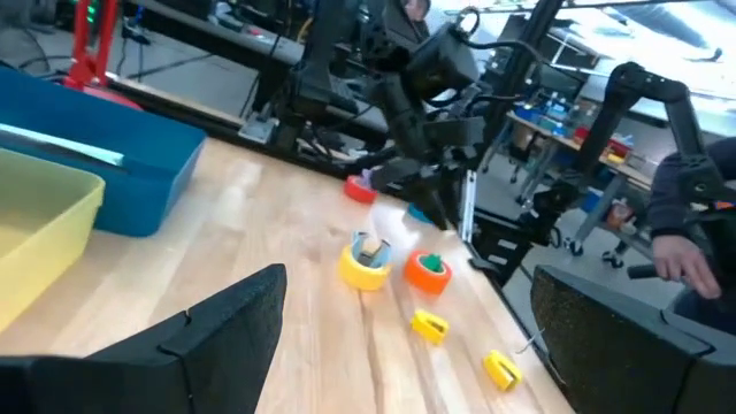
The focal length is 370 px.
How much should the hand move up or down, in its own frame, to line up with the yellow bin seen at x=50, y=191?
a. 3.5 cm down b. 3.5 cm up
a
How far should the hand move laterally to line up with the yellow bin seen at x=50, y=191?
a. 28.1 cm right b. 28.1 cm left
b
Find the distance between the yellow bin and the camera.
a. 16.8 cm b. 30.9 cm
b
